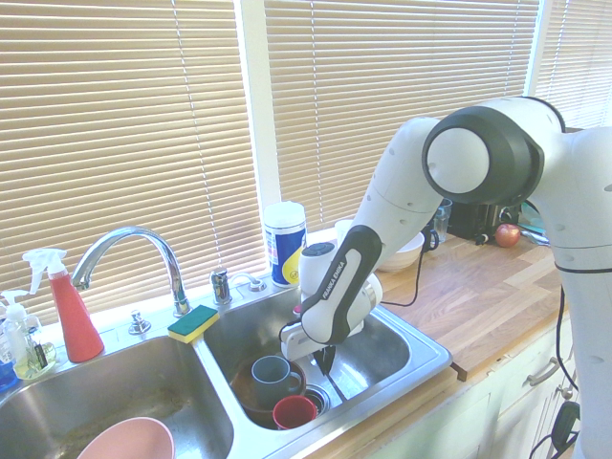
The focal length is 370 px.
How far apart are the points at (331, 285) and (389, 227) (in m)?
0.139
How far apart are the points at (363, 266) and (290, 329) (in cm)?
31.0
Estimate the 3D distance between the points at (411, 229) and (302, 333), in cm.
37.2
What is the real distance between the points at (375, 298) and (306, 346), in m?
0.215
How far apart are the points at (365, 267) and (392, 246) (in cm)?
5.1
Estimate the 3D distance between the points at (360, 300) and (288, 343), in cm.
21.4
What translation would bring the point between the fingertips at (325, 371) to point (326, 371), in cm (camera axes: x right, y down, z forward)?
0.2, -0.6, -1.5
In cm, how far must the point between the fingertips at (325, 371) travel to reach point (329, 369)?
1.8
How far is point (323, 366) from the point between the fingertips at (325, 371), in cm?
3.4
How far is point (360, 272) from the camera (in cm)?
57.3
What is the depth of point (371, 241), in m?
0.552
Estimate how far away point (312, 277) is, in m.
0.742
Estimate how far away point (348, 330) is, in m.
0.648
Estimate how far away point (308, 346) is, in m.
0.828
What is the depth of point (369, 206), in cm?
56.6
